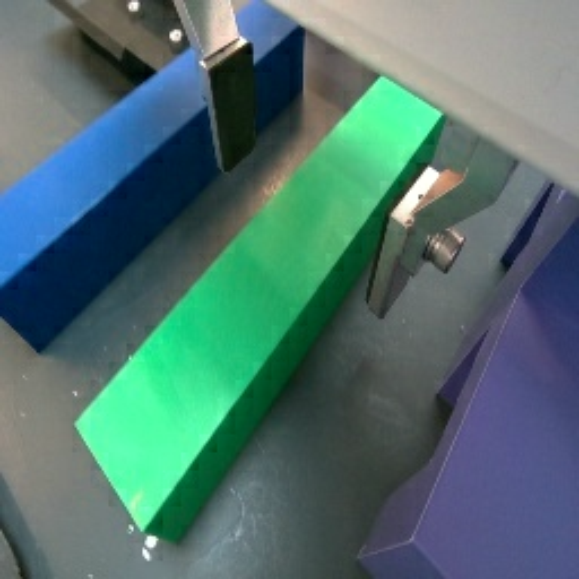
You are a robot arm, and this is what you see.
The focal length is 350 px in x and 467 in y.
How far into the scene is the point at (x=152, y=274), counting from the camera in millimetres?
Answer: 183 millimeters
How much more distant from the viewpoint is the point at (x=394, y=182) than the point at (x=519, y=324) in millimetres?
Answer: 65 millimeters
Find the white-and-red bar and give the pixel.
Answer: I don't see any white-and-red bar in this image.
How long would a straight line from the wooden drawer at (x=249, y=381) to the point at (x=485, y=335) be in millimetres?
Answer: This photo doesn't show any wooden drawer.
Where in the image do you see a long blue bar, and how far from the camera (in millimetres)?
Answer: (x=114, y=193), 160 millimeters
